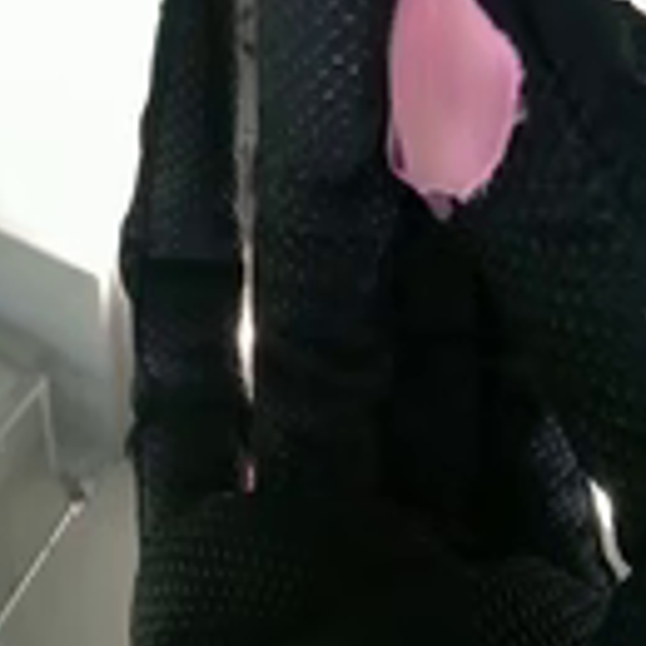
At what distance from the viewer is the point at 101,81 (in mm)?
2826

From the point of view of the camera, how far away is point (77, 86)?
2868 mm

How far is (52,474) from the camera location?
130.65 inches

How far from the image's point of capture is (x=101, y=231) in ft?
10.190

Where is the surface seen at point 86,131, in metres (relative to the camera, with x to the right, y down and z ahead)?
(-1.249, -0.571, 2.938)

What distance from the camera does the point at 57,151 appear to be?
9.910 feet

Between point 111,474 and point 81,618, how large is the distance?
0.637 meters

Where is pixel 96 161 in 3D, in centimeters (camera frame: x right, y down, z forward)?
(-121.0, -48.8, 297.6)

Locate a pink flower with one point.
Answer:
(449, 77)

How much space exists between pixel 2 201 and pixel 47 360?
59.5 centimetres

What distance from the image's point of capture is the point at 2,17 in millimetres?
2851

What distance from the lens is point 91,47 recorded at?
2.779 metres

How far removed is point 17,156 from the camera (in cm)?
310.3

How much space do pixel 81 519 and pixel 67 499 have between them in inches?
5.37
